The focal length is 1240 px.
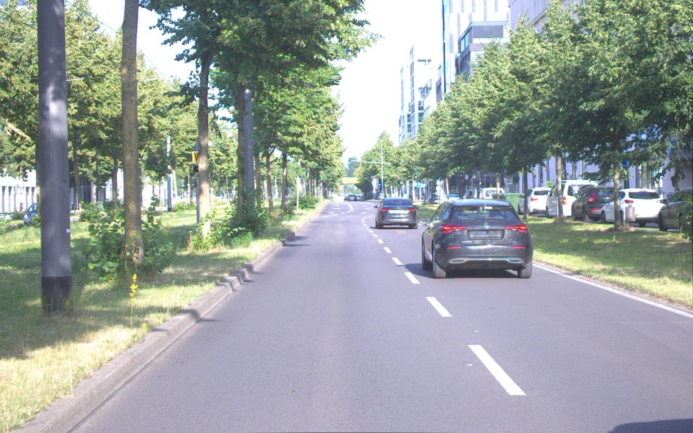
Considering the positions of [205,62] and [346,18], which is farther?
[205,62]

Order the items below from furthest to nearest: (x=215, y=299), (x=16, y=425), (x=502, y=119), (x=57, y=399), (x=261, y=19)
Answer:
(x=502, y=119), (x=261, y=19), (x=215, y=299), (x=57, y=399), (x=16, y=425)

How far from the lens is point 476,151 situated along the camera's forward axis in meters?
69.8

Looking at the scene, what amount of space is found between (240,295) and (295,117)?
99.3ft

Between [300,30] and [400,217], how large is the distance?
29.0 m

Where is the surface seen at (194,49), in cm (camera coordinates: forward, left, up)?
(2772, 336, 362)

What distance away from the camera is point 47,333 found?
1232cm

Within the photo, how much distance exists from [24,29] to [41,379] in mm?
51324

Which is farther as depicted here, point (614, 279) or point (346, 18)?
point (346, 18)

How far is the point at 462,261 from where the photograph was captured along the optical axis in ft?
69.5

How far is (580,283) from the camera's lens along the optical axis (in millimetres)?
21064

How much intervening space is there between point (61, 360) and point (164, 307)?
14.6ft

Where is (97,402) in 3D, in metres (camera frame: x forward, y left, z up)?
(8.43, 1.68, -1.29)

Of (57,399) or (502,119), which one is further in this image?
(502,119)

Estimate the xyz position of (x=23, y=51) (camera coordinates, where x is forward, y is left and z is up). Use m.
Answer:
(47.99, 12.45, 6.20)

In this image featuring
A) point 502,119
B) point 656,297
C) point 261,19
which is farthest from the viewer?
point 502,119

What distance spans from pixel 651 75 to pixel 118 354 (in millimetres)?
22083

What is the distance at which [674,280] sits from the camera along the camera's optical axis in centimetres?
1902

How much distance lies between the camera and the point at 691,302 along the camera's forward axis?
16184mm

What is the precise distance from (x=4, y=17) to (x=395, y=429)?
42.6 metres

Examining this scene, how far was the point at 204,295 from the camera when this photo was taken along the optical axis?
16358 mm

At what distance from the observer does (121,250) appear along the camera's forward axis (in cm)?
1898

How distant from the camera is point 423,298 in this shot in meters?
18.0
